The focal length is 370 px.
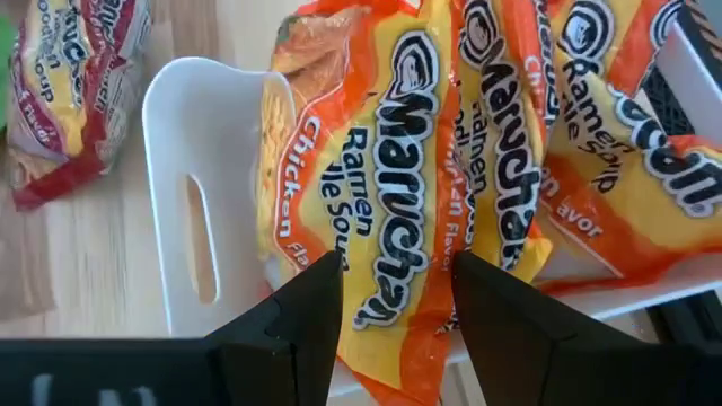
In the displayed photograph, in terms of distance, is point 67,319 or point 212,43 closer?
point 67,319

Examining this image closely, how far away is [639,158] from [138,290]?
0.801ft

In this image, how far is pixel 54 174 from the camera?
0.219 meters

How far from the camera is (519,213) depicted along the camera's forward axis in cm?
9.9

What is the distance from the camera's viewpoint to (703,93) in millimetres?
119

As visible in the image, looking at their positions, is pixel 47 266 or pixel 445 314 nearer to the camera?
pixel 445 314

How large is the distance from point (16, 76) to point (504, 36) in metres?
0.261

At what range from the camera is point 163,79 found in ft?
0.480

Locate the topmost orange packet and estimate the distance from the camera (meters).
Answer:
[384,227], 0.100 meters

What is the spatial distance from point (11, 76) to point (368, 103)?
0.237 m

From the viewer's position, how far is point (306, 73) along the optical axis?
13.0 centimetres

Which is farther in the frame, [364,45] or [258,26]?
[258,26]

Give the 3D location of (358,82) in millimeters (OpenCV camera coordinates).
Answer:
(-2, -36, 107)

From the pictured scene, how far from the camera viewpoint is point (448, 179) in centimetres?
9.5

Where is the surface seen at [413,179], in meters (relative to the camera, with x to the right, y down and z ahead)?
(0.013, -0.007, 0.096)

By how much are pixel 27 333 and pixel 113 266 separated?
62 millimetres

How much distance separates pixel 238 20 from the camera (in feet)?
0.809

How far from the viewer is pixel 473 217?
10.2cm
